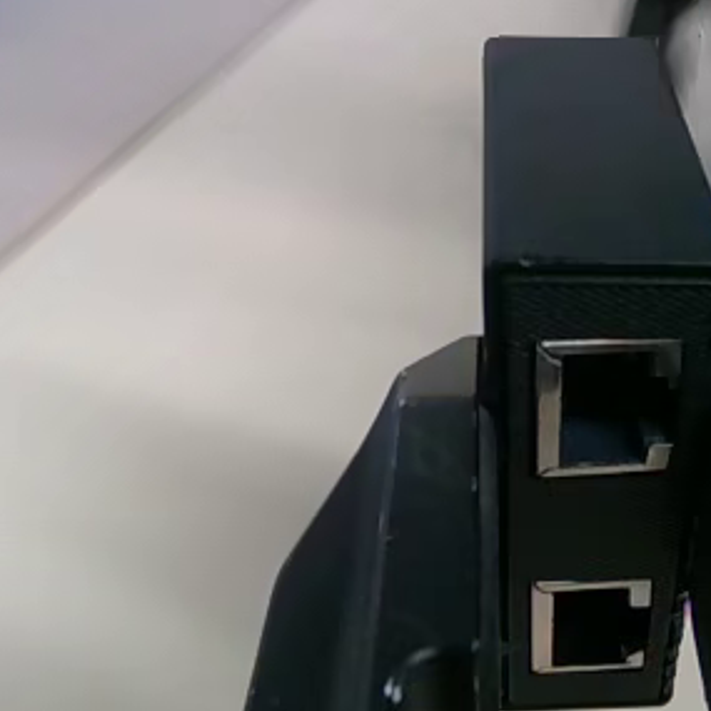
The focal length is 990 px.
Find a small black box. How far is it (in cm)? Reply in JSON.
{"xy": [607, 253], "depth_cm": 7.4}
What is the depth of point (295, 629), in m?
0.063
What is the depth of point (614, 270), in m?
0.073
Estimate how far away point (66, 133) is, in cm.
32.7
